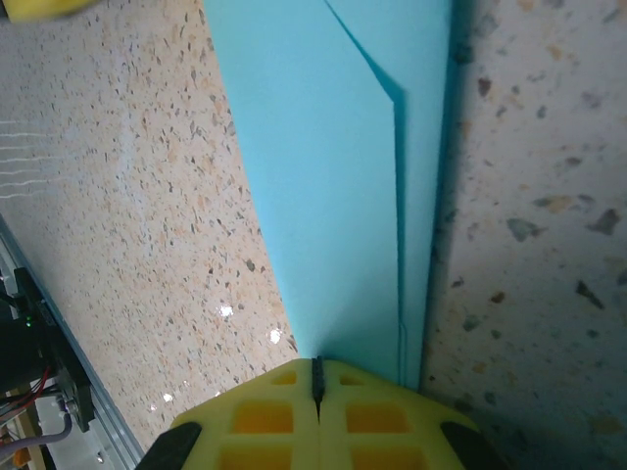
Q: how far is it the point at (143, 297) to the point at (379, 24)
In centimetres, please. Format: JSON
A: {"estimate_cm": 15.7}
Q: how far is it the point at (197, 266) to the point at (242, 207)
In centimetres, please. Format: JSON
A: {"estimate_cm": 3.8}
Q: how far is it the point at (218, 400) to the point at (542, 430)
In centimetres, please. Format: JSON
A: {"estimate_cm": 5.5}
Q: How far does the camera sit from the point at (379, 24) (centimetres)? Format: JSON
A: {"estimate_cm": 6.0}
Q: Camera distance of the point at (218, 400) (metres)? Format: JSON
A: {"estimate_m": 0.070}
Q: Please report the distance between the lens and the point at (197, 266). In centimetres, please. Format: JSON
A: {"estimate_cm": 13.0}
